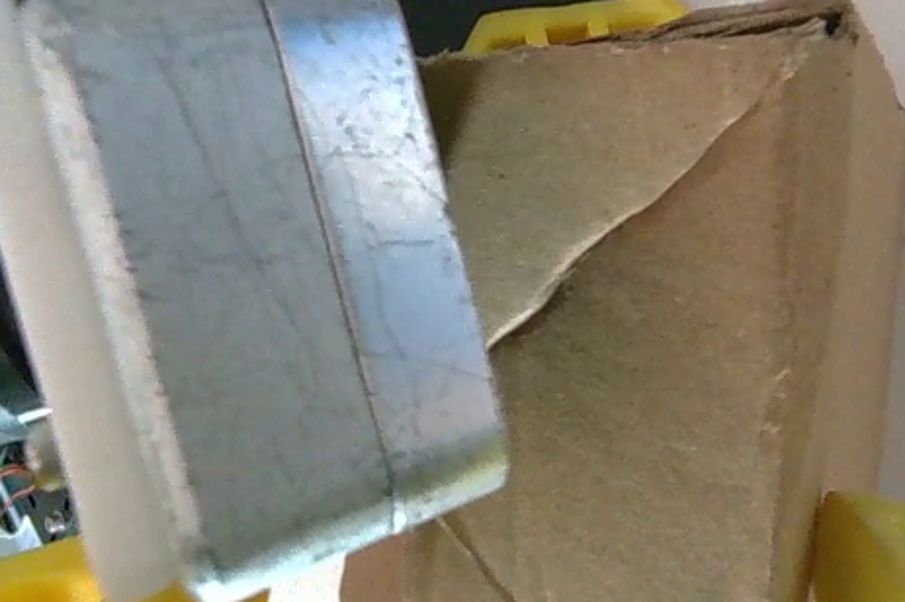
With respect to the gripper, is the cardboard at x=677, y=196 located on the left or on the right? Right
